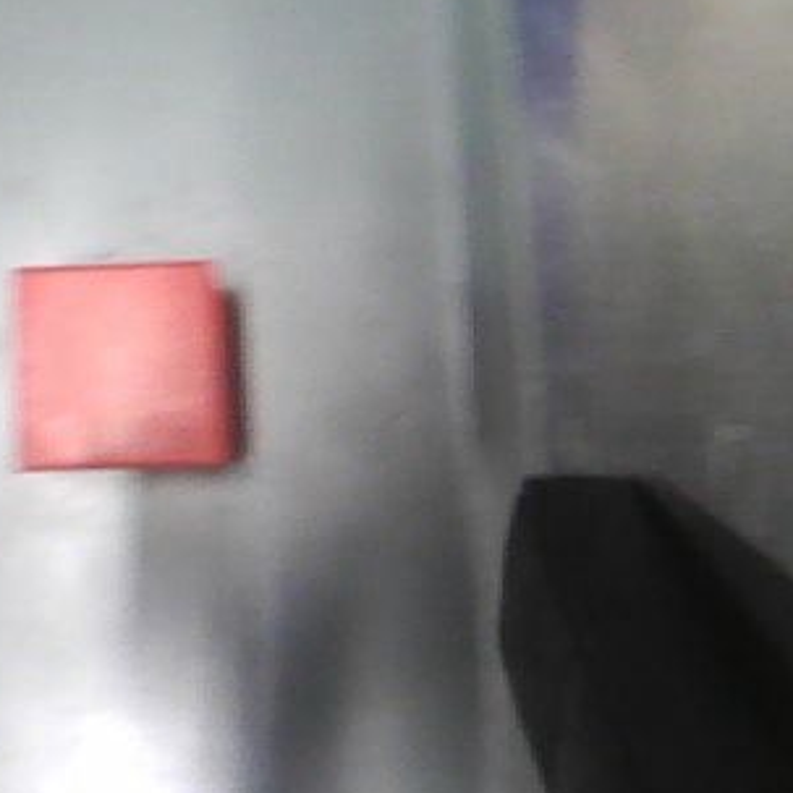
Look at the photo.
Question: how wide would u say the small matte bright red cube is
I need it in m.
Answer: 0.035

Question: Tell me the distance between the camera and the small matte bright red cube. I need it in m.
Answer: 0.215

